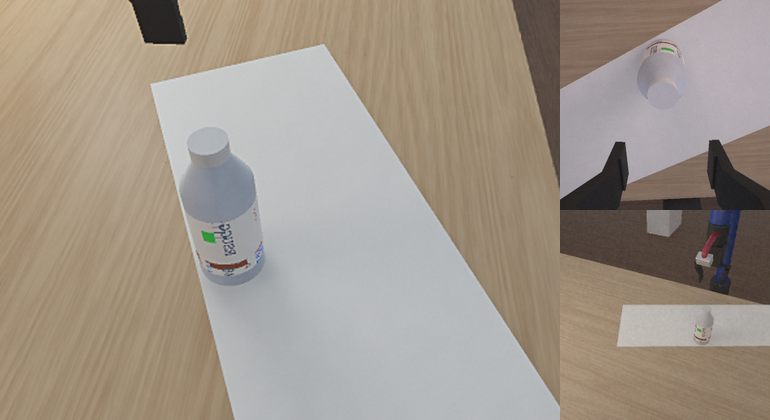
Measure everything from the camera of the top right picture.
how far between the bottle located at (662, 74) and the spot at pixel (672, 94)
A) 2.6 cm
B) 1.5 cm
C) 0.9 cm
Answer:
A
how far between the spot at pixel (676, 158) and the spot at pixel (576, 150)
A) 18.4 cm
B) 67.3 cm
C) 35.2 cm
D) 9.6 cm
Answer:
A
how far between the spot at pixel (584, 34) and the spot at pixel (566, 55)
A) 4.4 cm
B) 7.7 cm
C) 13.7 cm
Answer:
A
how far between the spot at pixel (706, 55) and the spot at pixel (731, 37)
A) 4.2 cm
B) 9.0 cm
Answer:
A
